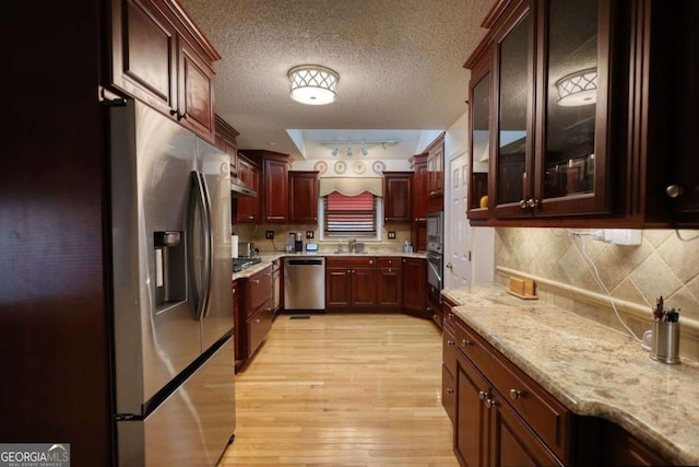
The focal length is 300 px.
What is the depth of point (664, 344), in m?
0.95
